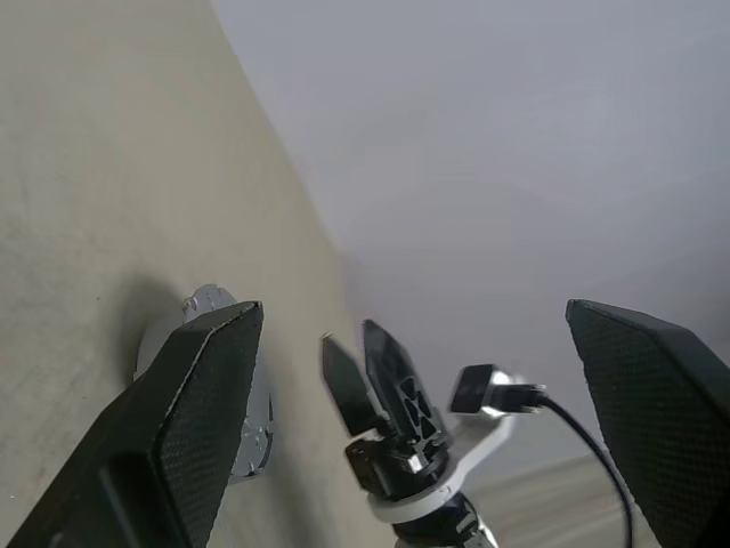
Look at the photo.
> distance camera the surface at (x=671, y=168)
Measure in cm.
84.6cm
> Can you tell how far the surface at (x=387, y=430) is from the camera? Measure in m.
0.264m
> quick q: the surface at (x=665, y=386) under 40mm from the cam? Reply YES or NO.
NO
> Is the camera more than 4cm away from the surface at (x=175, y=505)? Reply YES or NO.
YES
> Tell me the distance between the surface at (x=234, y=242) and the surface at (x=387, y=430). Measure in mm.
197mm
